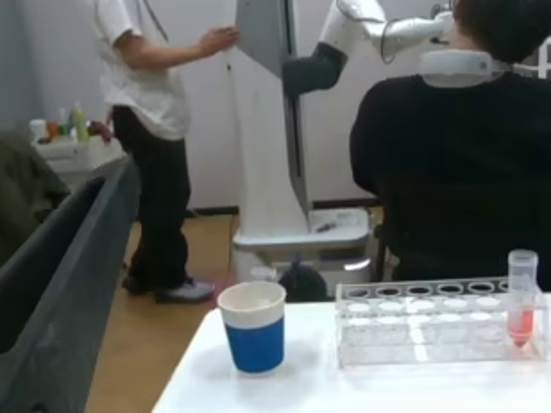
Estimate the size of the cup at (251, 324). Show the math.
Real span ≈ 10.3 cm
Edges: (251, 283), (251, 372)
Span in the image = 372 - 283 = 89 px
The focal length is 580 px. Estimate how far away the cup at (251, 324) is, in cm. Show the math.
Distance = focal length × real span / span in the image = 580 × 10.3 / 89 = 67.1 cm
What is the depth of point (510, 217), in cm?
131.4
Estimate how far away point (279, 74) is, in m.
2.186
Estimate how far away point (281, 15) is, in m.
2.133
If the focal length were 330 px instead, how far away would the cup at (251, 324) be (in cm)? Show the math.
Distance = focal length × real span / span in the image = 330 × 10.3 / 89 = 38.2 cm
